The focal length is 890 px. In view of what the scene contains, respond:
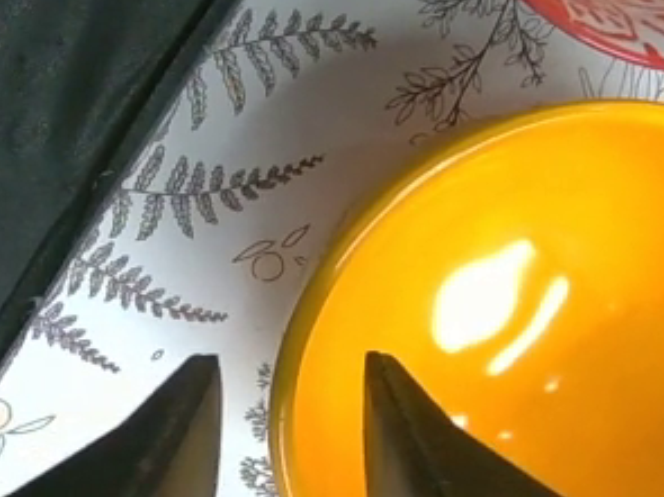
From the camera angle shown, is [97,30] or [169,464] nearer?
[169,464]

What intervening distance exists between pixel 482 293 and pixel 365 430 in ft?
0.239

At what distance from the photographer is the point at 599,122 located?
150mm

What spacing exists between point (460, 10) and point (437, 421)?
114mm

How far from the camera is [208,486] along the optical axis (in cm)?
12.3

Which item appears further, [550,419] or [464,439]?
[550,419]

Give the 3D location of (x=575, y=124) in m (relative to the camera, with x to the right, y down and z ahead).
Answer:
(0.041, -0.021, 0.150)

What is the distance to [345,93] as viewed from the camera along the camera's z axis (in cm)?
19.6

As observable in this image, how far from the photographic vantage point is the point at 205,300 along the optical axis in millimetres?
205

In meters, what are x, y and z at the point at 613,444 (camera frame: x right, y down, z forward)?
(0.063, 0.044, 0.199)

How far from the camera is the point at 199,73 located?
0.189 m

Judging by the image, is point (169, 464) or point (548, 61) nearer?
point (169, 464)

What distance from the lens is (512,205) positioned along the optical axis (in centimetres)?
18.6

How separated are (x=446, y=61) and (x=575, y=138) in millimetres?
45

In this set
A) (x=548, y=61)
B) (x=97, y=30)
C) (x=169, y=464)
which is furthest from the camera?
(x=548, y=61)

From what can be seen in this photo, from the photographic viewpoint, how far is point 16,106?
184 mm

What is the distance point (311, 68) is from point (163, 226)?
1.89 inches

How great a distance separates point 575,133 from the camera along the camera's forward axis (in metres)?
0.159

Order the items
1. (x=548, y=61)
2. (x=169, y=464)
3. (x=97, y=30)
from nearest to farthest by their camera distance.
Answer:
(x=169, y=464), (x=97, y=30), (x=548, y=61)

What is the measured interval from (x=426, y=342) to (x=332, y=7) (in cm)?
7.6

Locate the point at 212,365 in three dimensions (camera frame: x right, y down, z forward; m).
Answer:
(-0.019, 0.018, 0.138)

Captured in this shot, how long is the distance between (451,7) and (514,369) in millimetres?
83

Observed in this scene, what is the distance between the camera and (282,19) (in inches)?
7.44
